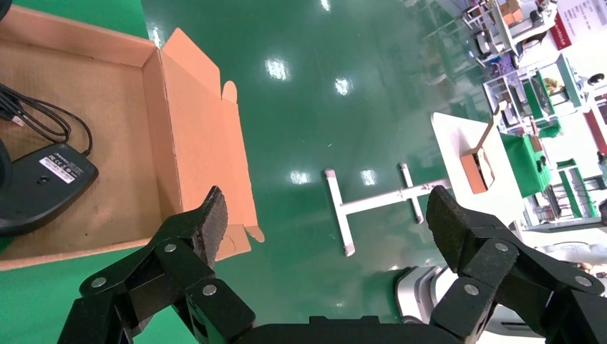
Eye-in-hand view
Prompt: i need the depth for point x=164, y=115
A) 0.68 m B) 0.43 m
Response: B

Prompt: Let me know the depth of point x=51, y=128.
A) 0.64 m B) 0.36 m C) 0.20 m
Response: B

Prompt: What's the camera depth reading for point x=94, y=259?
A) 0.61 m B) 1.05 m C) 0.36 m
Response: C

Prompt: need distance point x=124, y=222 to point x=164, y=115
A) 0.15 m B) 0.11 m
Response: A

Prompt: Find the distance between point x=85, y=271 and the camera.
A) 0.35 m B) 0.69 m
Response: A

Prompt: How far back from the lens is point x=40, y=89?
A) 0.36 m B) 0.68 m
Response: A

